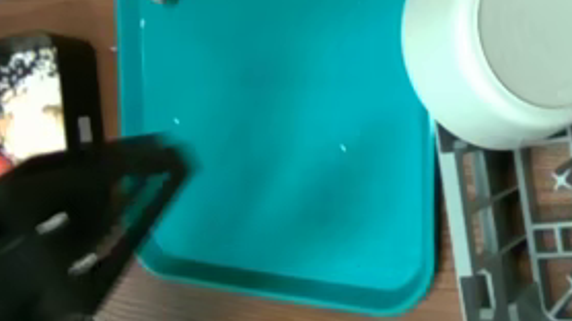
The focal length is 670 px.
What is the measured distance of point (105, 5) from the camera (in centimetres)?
63.9

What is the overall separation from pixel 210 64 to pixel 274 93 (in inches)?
2.74

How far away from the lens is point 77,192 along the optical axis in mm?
307

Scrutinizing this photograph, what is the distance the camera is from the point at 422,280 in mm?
458

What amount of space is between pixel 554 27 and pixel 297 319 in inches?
12.99

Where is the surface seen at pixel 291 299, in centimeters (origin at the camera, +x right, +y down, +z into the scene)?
(0.7, 10.6, 53.2)

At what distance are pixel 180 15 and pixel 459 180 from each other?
32.9 cm

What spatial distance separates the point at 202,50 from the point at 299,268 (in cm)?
19.6

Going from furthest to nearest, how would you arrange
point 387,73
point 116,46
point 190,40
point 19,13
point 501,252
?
point 19,13, point 116,46, point 190,40, point 387,73, point 501,252

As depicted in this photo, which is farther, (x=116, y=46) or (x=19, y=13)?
(x=19, y=13)

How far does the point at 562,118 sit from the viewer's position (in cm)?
30.6

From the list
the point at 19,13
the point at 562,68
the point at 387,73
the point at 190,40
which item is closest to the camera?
the point at 562,68

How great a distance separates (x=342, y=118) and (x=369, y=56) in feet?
0.17

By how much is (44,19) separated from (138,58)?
5.44 inches

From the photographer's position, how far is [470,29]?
295 mm

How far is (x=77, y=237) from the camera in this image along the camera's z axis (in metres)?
0.31

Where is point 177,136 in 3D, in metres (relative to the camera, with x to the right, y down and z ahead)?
(-0.088, -0.022, 0.601)

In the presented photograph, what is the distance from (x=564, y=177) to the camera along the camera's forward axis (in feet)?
1.04

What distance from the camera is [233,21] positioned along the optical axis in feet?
1.80

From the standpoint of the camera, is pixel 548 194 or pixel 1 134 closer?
pixel 548 194

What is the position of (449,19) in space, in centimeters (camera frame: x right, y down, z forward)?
(7.6, -6.6, 30.1)

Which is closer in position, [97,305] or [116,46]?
[97,305]

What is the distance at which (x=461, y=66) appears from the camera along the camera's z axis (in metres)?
0.30
